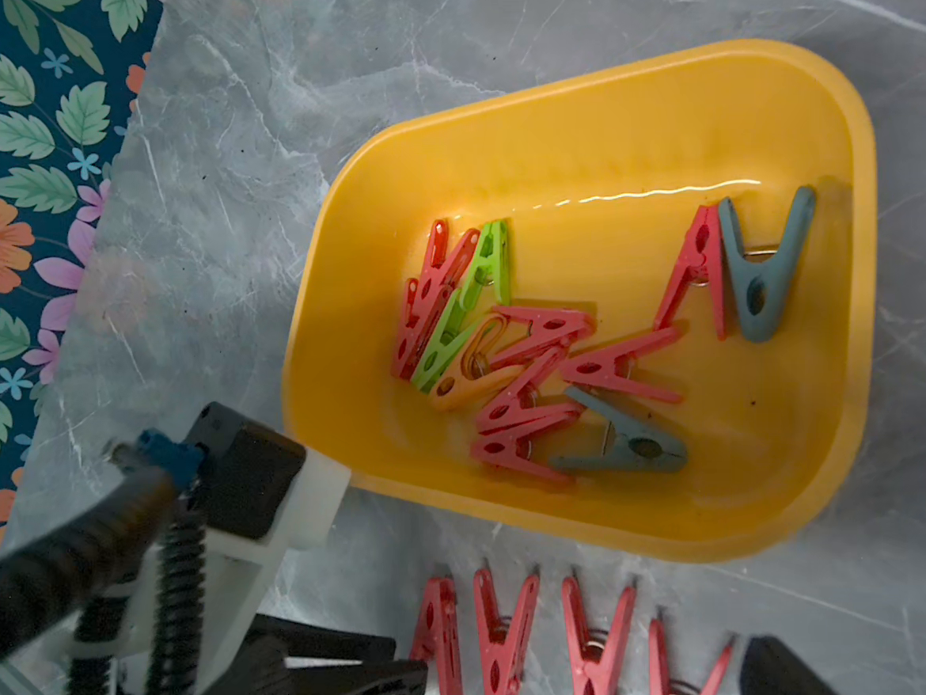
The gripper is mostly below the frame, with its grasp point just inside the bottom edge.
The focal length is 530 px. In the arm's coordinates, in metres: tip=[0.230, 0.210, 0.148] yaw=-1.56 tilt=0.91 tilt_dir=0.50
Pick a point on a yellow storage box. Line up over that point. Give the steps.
Yellow storage box: pixel (859, 229)
Spot straight below the gripper: (684, 605)
Gap right in the picture ≈ 0.072 m
Gap up in the picture ≈ 0.100 m
Picture right, in the arm's axes = (cos(yaw), sin(yaw)) = (cos(-1.56), sin(-1.56)) = (0.011, -1.000)
Picture up, in the arm's axes = (-sin(yaw), cos(yaw)) = (1.000, 0.011)
Move = gap right × picture right + gap up × picture up = 0.072 × (0.011, -1.000) + 0.100 × (1.000, 0.011) = (0.101, -0.071) m
New position = tip + move = (0.230, 0.210) + (0.101, -0.071) = (0.331, 0.139) m
Distance to move = √(0.101² + (-0.071)²) = 0.123 m
Lined up to begin with (within 0.02 m)? 0.123 ≥ 0.02, so no
